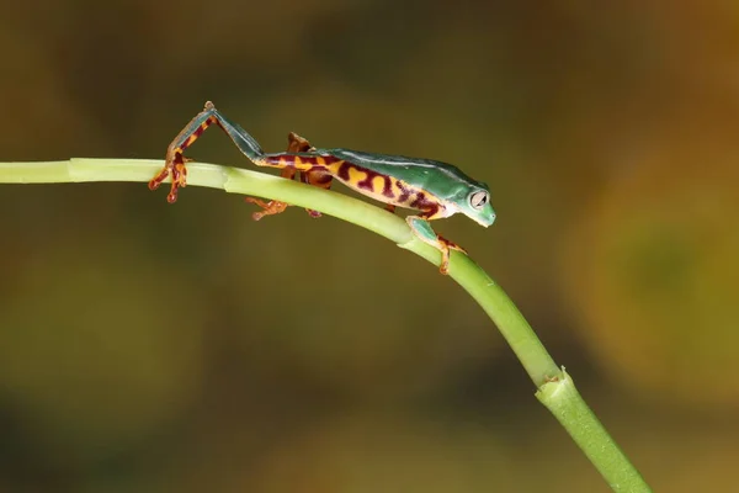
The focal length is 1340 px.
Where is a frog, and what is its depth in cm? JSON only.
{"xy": [354, 173], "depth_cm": 32.2}
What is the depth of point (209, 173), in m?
0.280
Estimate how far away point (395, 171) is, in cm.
32.2
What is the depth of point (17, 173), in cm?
26.6
